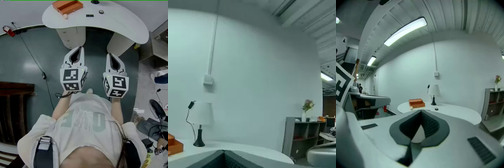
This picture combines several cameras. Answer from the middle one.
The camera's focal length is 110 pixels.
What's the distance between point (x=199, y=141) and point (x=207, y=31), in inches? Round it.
About 42 inches.

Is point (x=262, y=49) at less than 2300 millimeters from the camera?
yes

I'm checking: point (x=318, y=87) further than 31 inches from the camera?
yes

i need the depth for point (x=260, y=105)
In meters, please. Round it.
Maybe 1.12 meters.

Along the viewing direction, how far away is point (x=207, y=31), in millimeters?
Roughly 989 millimeters.

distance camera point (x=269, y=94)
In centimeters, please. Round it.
Roughly 120 centimeters from the viewpoint.

